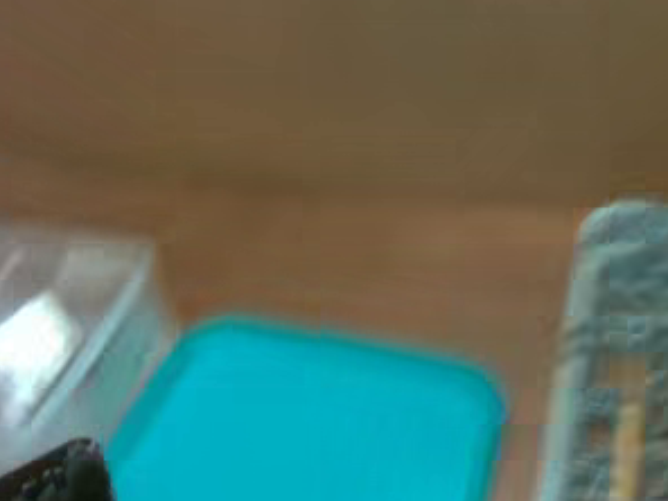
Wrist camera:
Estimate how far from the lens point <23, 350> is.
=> 68.6 centimeters, roughly.
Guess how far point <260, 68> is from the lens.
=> Somewhere near 73.6 centimeters.
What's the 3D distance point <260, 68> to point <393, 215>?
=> Best guess: 20.3 centimeters.
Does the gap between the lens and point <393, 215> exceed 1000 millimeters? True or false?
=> False
